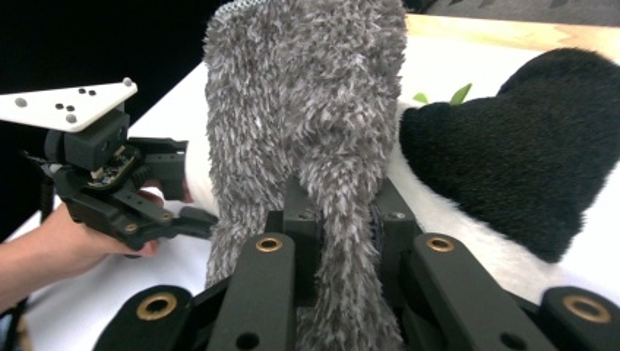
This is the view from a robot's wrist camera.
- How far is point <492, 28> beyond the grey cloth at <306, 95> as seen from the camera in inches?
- The gap is 10.4in.
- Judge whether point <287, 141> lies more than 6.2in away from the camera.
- Nope.
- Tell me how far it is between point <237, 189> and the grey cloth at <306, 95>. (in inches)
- Looks like 1.6in.
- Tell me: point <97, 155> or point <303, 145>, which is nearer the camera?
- Point <303, 145> is closest.
